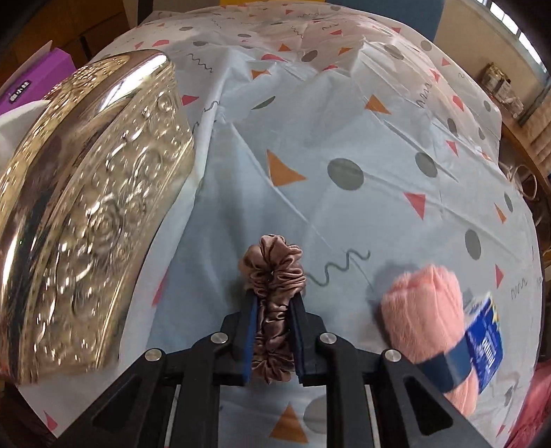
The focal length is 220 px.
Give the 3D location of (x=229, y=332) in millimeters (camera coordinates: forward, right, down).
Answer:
(77, -18, 43)

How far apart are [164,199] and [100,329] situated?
0.089 m

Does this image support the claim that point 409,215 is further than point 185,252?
Yes

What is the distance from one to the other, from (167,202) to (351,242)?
0.122m

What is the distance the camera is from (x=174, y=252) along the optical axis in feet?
0.406

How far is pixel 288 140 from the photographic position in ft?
0.532

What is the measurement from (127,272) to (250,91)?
18.1cm

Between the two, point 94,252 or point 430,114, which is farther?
point 430,114

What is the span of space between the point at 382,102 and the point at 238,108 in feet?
0.483

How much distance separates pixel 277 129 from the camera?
0.161 m

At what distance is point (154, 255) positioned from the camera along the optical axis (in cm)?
11.7

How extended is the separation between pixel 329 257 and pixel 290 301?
0.146 ft

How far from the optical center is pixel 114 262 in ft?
0.294

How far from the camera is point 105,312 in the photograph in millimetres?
84

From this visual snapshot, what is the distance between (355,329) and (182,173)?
15.0cm

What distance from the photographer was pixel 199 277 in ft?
0.392

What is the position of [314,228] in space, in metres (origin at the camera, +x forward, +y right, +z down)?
(0.137, 0.025, 0.003)

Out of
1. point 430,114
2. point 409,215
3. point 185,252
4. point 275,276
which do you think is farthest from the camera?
point 430,114

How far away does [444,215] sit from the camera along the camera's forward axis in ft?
0.488

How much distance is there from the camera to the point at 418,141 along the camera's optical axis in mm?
179

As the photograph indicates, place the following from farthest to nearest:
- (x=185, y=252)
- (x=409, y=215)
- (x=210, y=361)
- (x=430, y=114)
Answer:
(x=430, y=114) → (x=409, y=215) → (x=185, y=252) → (x=210, y=361)

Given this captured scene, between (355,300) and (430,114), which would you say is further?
(430,114)

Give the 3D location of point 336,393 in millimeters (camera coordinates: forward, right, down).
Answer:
(46, 18, 48)
